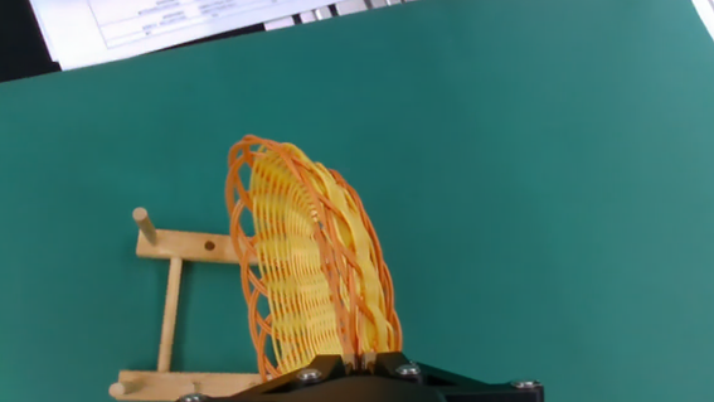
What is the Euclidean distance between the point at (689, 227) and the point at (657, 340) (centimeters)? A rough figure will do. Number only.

14

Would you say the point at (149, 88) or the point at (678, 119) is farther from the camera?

point at (678, 119)

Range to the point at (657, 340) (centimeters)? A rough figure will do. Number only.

57

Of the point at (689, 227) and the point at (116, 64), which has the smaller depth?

point at (116, 64)

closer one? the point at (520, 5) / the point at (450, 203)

point at (450, 203)

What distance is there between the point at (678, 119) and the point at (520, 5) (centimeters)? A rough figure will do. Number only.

22

